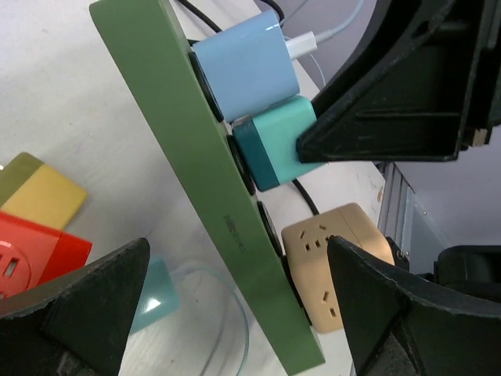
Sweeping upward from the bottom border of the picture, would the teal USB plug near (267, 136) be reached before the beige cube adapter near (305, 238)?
no
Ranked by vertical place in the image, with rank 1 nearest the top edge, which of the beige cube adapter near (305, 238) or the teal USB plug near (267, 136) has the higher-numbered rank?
the beige cube adapter
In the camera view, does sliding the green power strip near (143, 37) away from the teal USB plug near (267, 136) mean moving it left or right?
left
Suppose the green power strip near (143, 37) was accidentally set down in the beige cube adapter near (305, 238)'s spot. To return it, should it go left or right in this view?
left
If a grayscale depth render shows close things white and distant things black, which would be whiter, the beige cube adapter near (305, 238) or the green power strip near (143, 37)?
the green power strip
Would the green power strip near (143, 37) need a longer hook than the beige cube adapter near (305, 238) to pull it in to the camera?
no
